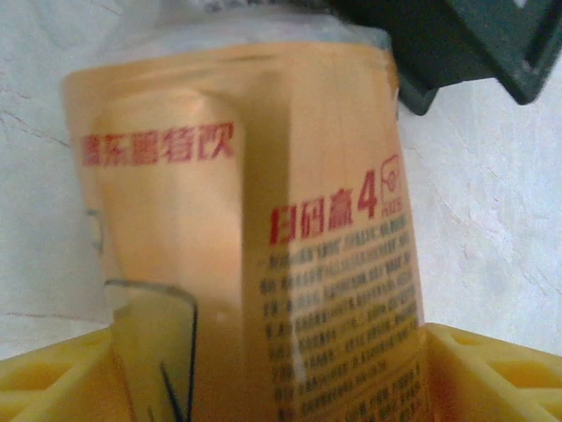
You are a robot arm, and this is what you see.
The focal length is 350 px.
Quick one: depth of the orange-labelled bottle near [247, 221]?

The depth of the orange-labelled bottle near [247, 221] is 5.8 centimetres.

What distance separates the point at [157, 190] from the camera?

By my estimate, the point at [157, 190] is 6.0 centimetres from the camera.

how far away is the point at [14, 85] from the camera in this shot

In camera coordinates, the point at [14, 85] has a depth of 8.3 centimetres.

